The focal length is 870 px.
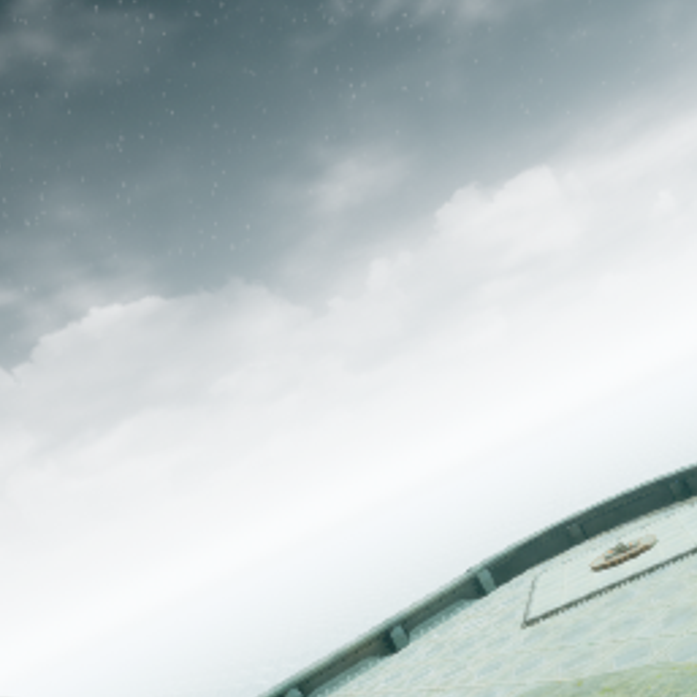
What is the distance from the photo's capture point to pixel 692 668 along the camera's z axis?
12.5 m

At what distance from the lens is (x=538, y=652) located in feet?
61.1

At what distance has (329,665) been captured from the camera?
81.8 feet

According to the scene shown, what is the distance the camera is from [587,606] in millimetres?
20435

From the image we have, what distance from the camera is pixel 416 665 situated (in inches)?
904

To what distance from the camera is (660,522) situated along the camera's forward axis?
2546cm

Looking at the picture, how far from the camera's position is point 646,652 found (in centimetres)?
1529

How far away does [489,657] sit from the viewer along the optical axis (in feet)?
66.1

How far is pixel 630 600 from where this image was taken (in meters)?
19.1
